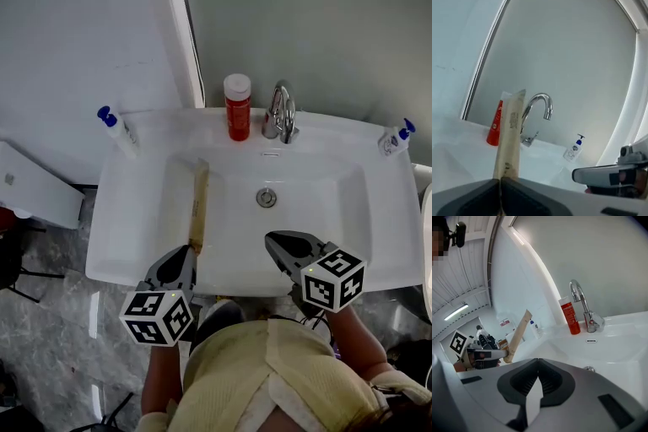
camera to pixel <585, 54> distance pls
Answer in centimetres. -> 88.3
For this image, determine the depth of pixel <435, 125>. Answer in centimetres. -> 30.2
Need depth of pixel <540, 73> from the camera. Answer in centimetres. -> 70.6
I wonder if pixel <546, 82> is further away from the camera than pixel <454, 61>. -> yes
